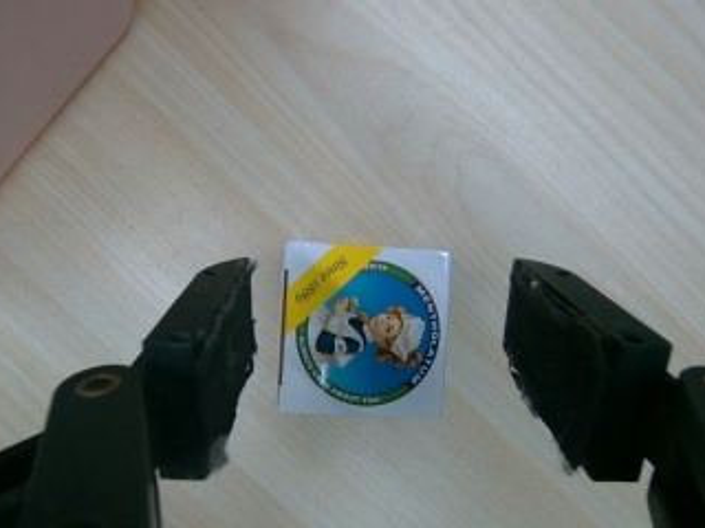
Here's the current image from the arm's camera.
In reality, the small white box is 4 centimeters wide.
